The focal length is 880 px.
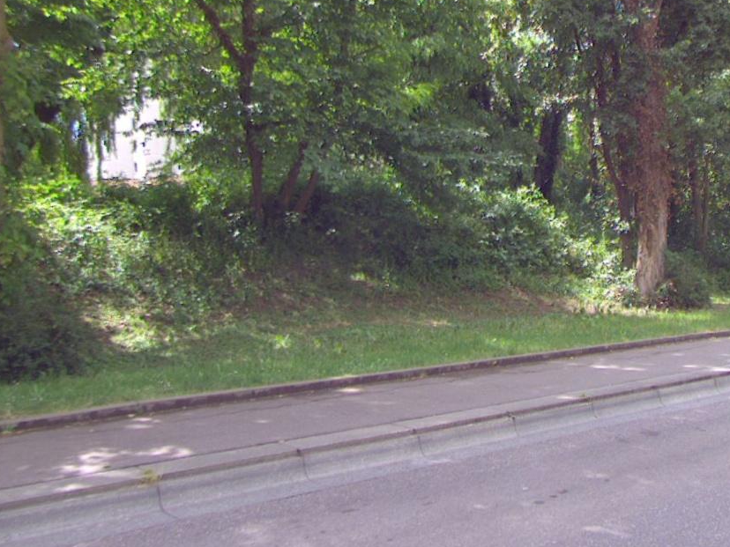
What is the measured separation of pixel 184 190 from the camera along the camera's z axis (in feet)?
54.3

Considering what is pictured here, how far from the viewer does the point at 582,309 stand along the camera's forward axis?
14913 millimetres

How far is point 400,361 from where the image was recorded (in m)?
9.16

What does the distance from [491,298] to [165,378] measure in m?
8.43

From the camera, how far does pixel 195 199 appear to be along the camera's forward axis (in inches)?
662

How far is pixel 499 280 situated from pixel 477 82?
15.0 m

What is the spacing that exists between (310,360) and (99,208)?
7696 mm

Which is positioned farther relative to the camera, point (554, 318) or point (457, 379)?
point (554, 318)

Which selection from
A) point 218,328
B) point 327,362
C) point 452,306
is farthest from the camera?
point 452,306

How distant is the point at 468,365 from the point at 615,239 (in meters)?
11.5

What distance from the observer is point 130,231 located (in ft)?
49.4

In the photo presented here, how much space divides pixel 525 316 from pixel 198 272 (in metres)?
5.36

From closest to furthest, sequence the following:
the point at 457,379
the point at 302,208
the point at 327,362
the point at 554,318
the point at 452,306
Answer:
the point at 457,379, the point at 327,362, the point at 554,318, the point at 452,306, the point at 302,208

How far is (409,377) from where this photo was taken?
8.71 meters

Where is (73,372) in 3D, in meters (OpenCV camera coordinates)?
(-3.06, 0.99, 9.51)

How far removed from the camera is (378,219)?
17.3 m

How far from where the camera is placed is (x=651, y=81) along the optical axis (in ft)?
52.5

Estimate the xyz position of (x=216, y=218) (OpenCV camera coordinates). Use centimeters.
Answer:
(-256, -93, 1544)

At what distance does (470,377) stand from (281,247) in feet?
25.2

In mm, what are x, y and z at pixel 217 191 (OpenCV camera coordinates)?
(-2806, -1514, 16951)

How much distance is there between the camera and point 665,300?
16.3 meters

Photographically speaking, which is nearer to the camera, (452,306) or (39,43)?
(39,43)

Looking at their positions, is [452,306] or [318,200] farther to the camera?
[318,200]
